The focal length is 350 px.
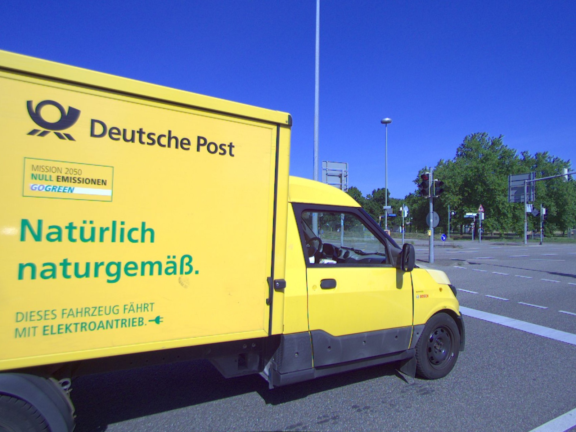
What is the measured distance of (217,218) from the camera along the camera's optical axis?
226 centimetres

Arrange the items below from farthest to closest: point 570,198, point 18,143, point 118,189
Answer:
point 570,198 > point 118,189 > point 18,143

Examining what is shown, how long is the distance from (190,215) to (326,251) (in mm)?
2226

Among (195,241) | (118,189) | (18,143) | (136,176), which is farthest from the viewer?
(136,176)

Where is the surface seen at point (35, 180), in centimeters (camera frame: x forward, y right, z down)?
(177, -128, -17)

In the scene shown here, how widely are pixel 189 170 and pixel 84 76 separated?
707 mm

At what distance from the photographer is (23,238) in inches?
68.2

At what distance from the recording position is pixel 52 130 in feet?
5.85

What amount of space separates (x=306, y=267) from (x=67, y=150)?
286 centimetres

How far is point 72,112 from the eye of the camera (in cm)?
184

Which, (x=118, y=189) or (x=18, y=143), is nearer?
(x=18, y=143)

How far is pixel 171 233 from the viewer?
211 centimetres

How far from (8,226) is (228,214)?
1139 millimetres

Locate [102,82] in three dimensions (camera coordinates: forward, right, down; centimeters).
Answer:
(189, -99, -68)

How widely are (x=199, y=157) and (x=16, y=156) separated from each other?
0.92 metres

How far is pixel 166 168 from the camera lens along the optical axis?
6.80 ft

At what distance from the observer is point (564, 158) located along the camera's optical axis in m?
60.9

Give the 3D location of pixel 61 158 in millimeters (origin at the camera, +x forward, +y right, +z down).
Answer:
(1829, -1180, -285)

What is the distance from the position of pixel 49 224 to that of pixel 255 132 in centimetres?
128

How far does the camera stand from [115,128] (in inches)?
76.2

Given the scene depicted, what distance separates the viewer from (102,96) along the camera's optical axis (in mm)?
1902

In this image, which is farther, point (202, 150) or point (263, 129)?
point (263, 129)

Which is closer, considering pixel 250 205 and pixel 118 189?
pixel 118 189
